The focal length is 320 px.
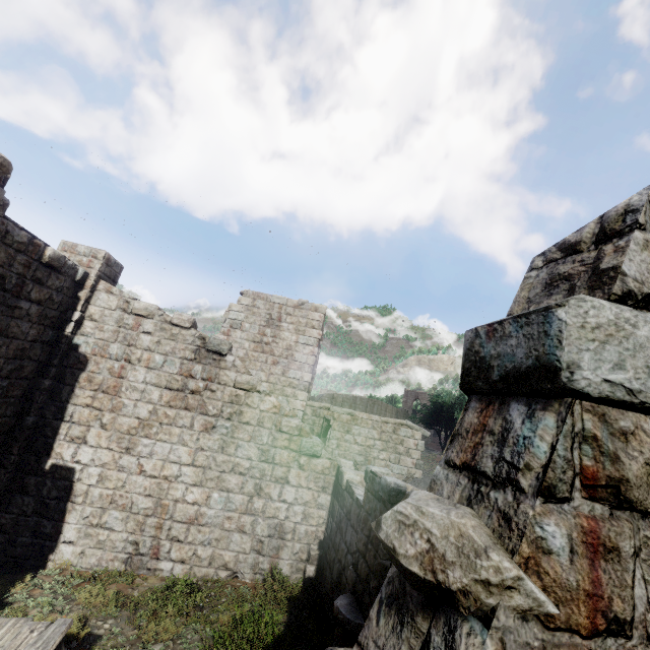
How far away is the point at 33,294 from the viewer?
26.2ft

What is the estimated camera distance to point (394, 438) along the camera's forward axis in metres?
15.5

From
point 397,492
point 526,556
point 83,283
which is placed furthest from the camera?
point 83,283

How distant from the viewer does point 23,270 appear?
755cm

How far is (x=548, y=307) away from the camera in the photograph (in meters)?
1.64

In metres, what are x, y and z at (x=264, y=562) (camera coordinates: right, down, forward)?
(-1.69, 6.64, 9.10)

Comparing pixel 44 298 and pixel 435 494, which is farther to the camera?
pixel 44 298

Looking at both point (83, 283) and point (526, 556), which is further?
point (83, 283)

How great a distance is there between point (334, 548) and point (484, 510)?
8.37 meters

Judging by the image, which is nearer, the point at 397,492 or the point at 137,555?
the point at 397,492

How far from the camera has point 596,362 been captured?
57.8 inches

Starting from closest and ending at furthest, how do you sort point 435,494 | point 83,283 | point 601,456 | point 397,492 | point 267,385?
1. point 601,456
2. point 435,494
3. point 397,492
4. point 83,283
5. point 267,385

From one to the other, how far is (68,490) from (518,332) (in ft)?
37.0

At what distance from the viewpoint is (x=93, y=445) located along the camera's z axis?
8945 mm

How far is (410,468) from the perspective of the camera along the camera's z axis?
49.8ft

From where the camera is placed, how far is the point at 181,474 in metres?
9.16

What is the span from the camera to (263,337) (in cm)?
1535

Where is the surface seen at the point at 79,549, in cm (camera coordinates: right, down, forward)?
(-635, 582, 841)

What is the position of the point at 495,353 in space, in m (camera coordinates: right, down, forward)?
(1.01, 0.17, 1.94)

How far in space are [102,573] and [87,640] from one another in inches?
97.5

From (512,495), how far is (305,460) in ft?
30.3

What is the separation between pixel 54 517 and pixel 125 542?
75.6 inches

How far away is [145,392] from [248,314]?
6.79 meters
